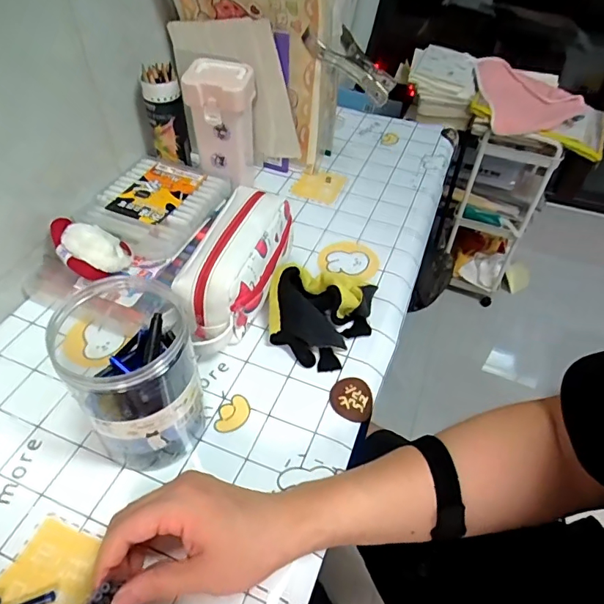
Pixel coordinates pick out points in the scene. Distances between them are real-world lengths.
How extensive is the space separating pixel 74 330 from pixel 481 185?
1.30m

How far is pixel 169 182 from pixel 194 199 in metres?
0.05

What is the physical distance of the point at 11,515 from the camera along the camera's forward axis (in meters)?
0.39

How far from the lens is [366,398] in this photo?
1.598 ft

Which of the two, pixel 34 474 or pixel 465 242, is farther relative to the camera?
pixel 465 242

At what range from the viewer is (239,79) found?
0.58 m

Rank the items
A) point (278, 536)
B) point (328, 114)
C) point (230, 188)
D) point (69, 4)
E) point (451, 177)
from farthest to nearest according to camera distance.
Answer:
point (451, 177), point (328, 114), point (230, 188), point (69, 4), point (278, 536)

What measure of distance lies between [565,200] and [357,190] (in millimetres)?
1454

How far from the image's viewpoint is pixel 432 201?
0.73 meters

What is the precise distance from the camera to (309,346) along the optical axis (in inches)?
20.27

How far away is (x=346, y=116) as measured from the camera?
90.7 centimetres

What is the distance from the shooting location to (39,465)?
425 mm

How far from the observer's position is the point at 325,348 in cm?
51.5

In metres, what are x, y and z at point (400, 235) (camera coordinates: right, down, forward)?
(0.139, -0.093, 0.660)

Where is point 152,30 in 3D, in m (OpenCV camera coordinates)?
(-0.199, -0.362, 0.626)

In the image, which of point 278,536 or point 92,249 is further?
point 92,249

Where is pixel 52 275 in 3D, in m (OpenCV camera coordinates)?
(-0.297, -0.031, 0.560)

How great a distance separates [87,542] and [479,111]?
4.064ft

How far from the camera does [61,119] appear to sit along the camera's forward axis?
0.54 meters

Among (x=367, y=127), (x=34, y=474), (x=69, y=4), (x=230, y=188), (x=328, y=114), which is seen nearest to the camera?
(x=34, y=474)

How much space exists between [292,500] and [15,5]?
1.679 ft

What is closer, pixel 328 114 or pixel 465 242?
pixel 328 114

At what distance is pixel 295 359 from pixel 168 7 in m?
0.51
